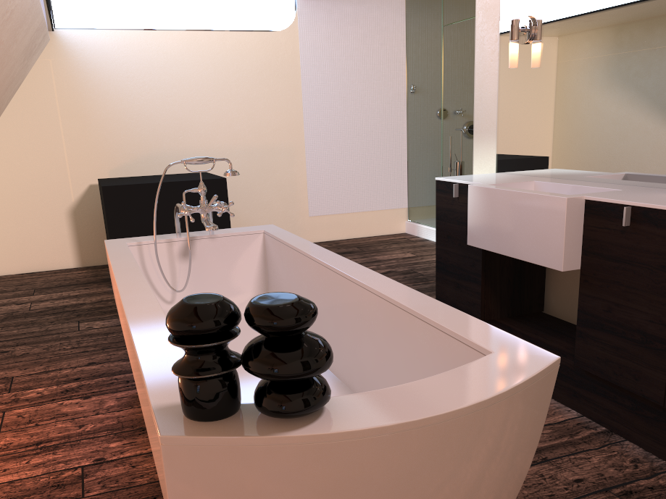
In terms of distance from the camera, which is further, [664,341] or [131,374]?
[131,374]

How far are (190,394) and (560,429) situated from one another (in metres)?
1.75

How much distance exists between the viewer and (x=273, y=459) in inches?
40.7

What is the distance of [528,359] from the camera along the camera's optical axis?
1.29 meters

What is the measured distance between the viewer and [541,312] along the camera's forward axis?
3099mm

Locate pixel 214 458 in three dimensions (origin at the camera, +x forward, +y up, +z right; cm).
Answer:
(104, -34, -19)

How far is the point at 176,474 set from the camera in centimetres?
106

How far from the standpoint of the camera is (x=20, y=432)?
250 centimetres

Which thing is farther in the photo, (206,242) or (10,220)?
(10,220)

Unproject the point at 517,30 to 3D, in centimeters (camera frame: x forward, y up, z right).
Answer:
(301, 100, 84)

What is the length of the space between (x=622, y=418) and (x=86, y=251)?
15.0ft

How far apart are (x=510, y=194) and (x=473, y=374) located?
1.46 m

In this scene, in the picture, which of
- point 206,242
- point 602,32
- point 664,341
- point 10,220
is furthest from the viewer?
point 10,220

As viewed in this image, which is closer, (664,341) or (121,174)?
(664,341)

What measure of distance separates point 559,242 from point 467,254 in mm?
738

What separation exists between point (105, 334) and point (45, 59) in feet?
8.83

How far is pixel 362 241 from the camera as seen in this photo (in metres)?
6.25

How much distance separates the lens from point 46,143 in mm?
5274

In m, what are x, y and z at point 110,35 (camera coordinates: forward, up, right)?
(5.33, 1.75, -1.82)

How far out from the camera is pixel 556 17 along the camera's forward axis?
285cm

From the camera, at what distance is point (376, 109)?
20.6ft

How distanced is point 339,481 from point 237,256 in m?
2.02

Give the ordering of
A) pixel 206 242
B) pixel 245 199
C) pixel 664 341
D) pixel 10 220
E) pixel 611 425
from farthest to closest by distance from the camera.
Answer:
pixel 245 199
pixel 10 220
pixel 206 242
pixel 611 425
pixel 664 341
